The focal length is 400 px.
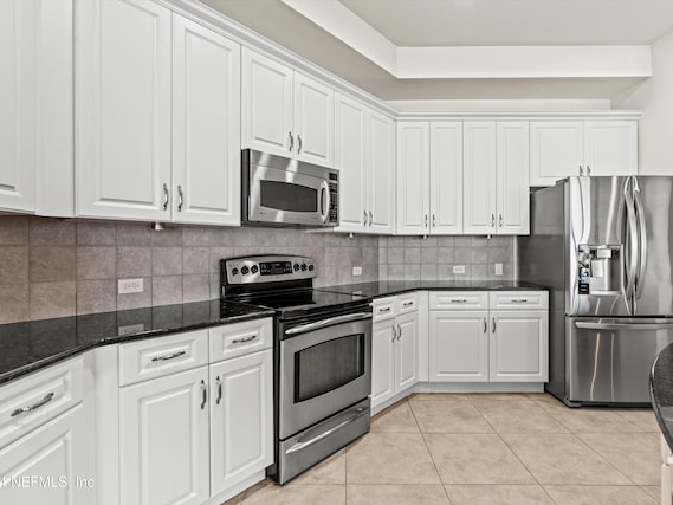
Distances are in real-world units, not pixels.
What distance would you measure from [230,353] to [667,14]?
3.90m

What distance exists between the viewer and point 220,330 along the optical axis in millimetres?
1894

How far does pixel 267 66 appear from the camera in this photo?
2.51 m

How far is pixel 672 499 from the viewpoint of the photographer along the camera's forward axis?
0.94 m

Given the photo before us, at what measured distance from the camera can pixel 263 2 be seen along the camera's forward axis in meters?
2.39

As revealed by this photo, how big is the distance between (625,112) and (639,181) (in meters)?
0.98

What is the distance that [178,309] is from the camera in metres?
2.20

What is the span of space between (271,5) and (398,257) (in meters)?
2.45

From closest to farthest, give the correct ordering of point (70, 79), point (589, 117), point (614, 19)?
point (70, 79)
point (614, 19)
point (589, 117)

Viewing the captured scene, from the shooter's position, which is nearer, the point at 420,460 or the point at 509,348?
the point at 420,460

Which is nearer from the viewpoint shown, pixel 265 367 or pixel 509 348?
pixel 265 367

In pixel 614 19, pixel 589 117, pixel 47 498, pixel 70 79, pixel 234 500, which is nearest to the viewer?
pixel 47 498

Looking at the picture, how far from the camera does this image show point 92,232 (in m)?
2.05

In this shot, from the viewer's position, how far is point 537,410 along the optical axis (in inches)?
123

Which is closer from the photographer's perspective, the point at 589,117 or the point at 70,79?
the point at 70,79

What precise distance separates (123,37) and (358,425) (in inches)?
99.5

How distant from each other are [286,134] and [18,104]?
1.47 m

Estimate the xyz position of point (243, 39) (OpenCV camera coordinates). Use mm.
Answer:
(-546, -1247, 2363)

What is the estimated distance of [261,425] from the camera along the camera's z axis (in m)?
2.09

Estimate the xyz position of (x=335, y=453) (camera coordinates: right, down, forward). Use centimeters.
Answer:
(-1, 124, 248)

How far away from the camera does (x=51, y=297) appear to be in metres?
1.89

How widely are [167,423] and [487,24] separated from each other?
11.3ft

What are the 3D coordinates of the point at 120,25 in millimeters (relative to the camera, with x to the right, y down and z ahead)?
(-977, -1026, 1831)
